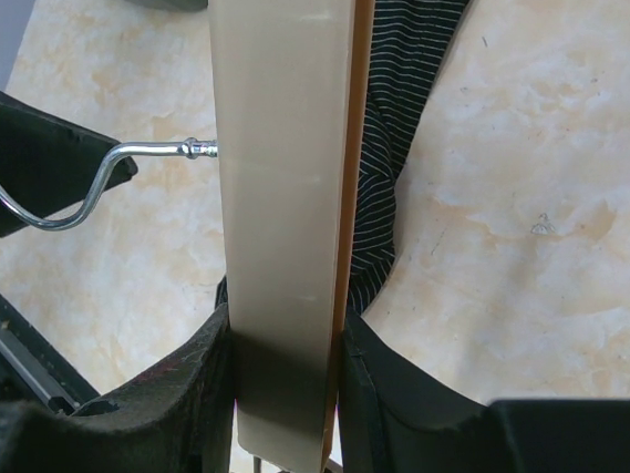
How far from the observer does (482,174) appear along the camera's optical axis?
0.919 ft

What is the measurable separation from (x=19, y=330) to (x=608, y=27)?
0.581 meters

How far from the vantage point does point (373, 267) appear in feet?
0.942

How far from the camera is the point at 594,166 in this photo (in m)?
0.251

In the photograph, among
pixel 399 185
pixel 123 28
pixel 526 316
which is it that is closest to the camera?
pixel 526 316

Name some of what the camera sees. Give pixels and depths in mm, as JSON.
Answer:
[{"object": "bar", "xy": [279, 144], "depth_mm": 88}, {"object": "metal hook", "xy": [32, 217], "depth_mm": 181}]

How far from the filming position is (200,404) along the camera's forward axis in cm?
8.3

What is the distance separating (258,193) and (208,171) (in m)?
0.313

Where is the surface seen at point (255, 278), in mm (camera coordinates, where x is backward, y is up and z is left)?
(-105, -9, 13)

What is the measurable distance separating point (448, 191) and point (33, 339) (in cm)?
45.0

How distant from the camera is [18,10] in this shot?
0.621 metres

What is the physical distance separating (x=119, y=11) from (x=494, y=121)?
41.4 cm

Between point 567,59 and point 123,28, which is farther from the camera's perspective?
point 123,28

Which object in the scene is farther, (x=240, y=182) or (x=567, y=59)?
(x=567, y=59)

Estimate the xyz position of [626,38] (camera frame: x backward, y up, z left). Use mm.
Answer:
(-253, 103, -162)

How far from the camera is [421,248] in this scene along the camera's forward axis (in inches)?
11.48

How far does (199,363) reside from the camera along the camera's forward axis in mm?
93

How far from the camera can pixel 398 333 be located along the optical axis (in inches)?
11.45
